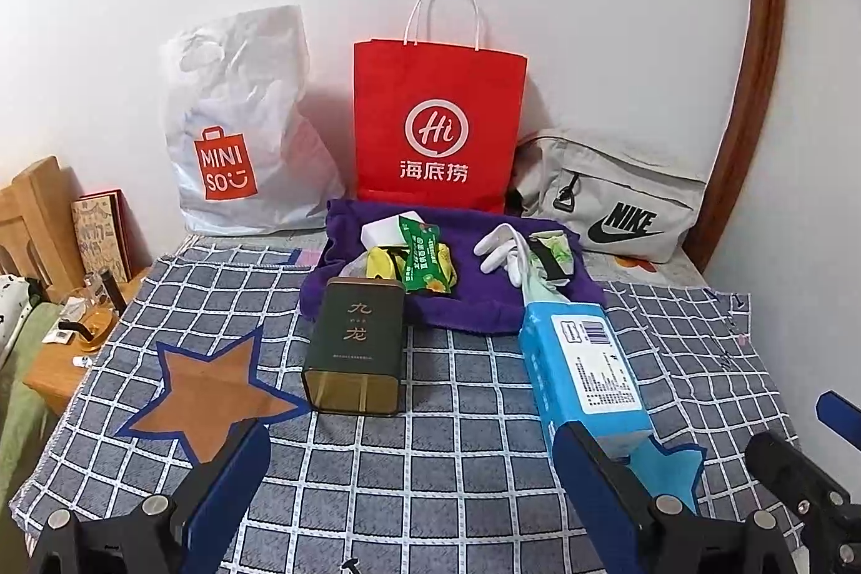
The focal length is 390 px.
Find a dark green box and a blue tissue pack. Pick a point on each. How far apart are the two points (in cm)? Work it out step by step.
Dark green box: pixel (355, 348), depth ≈ 30.8 cm
Blue tissue pack: pixel (583, 373), depth ≈ 30.9 cm
Gap across the image ≈ 19.6 cm
Depth gap = 30.9 − 30.8 = 0.1 cm
Straight-line distance = √(gap across the image² + depth gap²) = √(19.6² + 0.1²) = 19.6 cm
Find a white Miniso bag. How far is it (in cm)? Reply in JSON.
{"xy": [237, 135], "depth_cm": 39.1}
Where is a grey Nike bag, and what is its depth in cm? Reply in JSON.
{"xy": [612, 197], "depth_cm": 50.3}
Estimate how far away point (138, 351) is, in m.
0.348
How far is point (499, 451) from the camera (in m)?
0.315
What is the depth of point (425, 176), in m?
0.522
